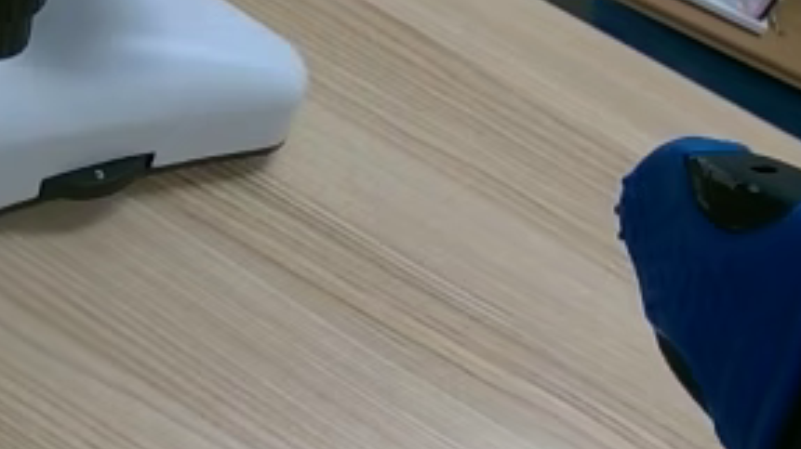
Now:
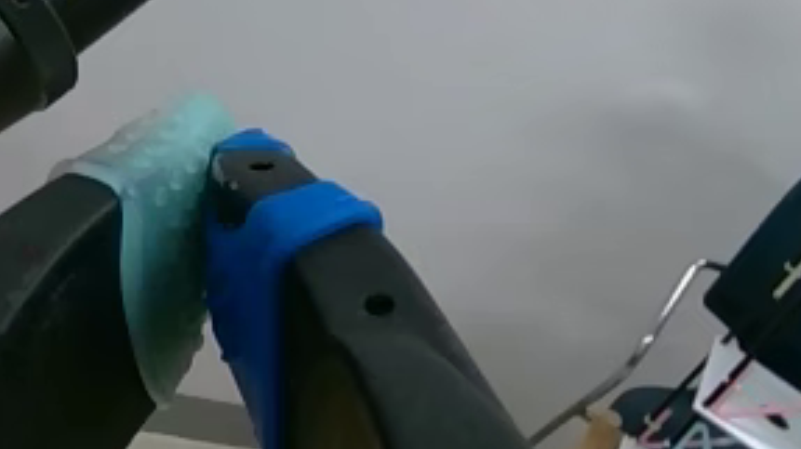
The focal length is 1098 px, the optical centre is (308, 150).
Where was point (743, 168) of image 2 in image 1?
out of view
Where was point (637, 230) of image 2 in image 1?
out of view
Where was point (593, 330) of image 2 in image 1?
out of view
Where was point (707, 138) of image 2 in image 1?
out of view
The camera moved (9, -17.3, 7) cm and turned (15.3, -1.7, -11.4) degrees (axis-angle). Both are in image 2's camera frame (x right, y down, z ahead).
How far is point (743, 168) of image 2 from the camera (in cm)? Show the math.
Same point in image 1: out of view, so can't triangulate
Depth ≈ 135.0 cm
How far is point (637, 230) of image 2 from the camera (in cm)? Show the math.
Same point in image 1: out of view, so can't triangulate
Depth ≈ 140.5 cm
